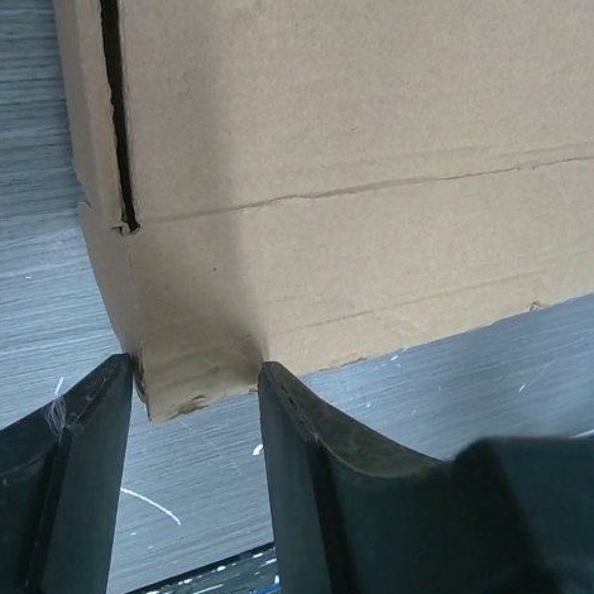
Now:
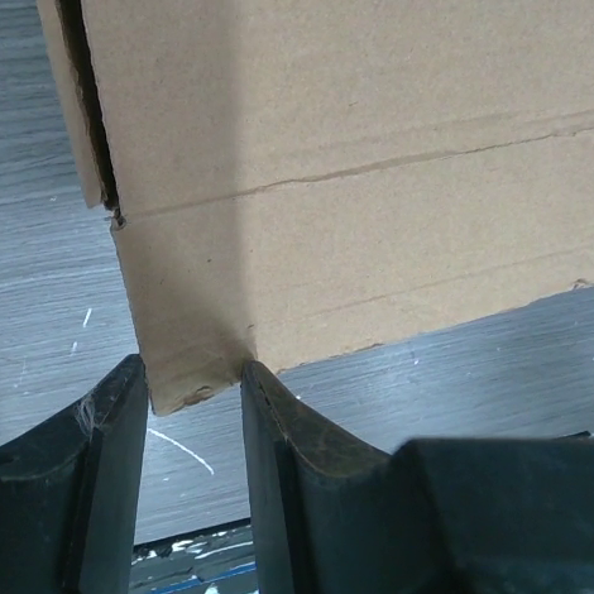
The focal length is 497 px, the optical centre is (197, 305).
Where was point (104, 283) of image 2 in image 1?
[77, 353]
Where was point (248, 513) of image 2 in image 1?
[213, 558]
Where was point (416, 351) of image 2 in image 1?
[368, 396]
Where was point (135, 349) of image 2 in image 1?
hidden
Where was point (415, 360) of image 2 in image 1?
[367, 404]
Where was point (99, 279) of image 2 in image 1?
[72, 349]
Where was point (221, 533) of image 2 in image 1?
[188, 581]
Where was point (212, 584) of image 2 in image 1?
out of view
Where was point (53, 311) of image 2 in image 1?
[25, 382]
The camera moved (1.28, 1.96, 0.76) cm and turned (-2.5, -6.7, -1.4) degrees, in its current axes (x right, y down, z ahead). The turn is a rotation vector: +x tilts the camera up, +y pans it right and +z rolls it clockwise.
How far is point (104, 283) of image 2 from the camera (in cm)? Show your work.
Same point in image 1: (77, 353)
Lens distortion: small
Corrected for the turn = (77, 353) rotated by (2.5, 6.7, 1.4) degrees = (137, 328)
Shift in y = 328 - 283 = 45 px
Pixels from centre = 328 - 305 = 23 px
Depth = (focal length · move down - pixels from centre · move ahead) / shift = (497 · 1.96 - 23 · 0.76) / 45 = (974.12 - 17.48) / 45 = 956.64 / 45 = 21.3 cm
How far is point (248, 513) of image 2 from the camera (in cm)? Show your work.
Same point in image 1: (213, 558)
Lens distortion: small
Corrected for the turn = (213, 558) rotated by (2.5, 6.7, 1.4) degrees = (265, 535)
Shift in y = 535 - 513 = 22 px
Pixels from centre = 535 - 305 = 230 px
Depth = (focal length · move down - pixels from centre · move ahead) / shift = (497 · 1.96 - 230 · 0.76) / 22 = (974.12 - 174.8) / 22 = 799.32 / 22 = 36.3 cm
